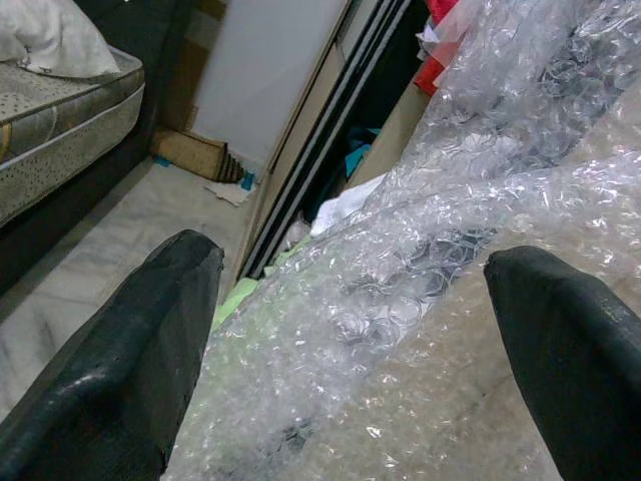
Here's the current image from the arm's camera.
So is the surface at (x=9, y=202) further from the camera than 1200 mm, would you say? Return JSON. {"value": false}
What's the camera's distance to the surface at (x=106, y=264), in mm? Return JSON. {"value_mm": 1071}
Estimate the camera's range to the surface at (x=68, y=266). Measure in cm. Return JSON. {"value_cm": 101.3}
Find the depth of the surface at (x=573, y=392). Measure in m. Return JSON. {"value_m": 0.072}
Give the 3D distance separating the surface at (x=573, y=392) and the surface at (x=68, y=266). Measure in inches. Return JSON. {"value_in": 45.8}
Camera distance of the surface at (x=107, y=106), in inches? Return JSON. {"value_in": 40.0}
